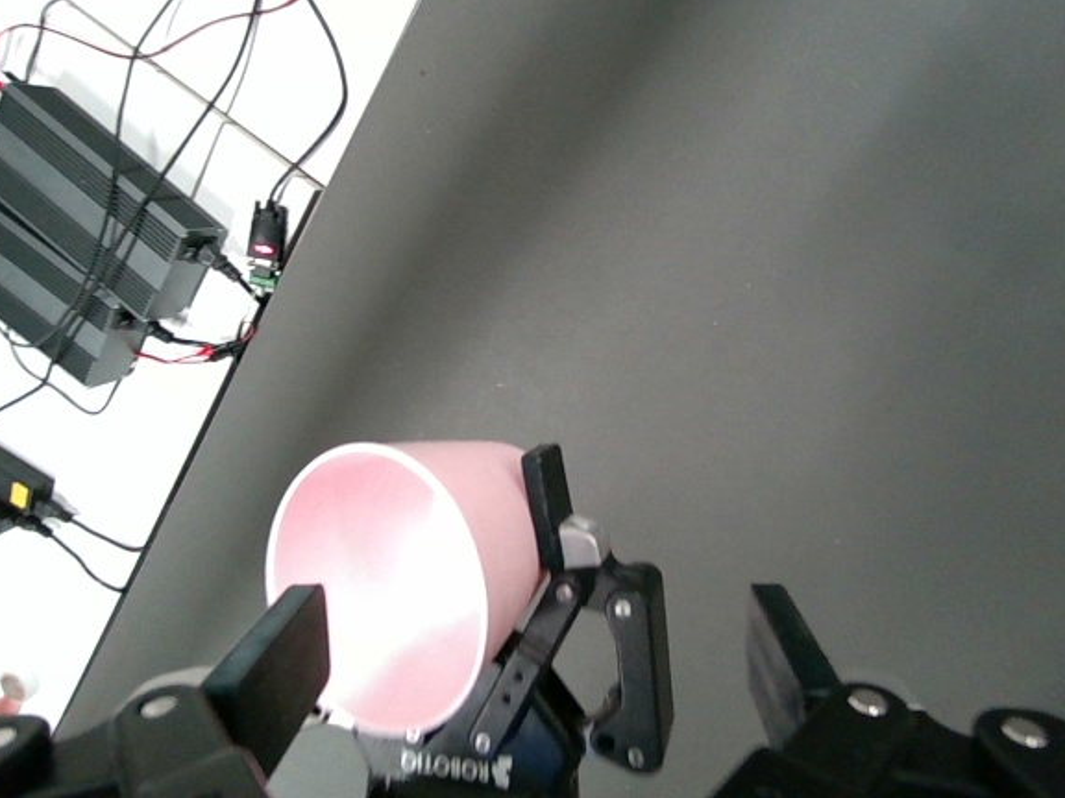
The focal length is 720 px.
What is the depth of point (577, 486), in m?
0.686
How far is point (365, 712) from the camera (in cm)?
21.8
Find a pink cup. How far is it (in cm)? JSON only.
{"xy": [415, 538], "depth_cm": 26.1}
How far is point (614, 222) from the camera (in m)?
0.616
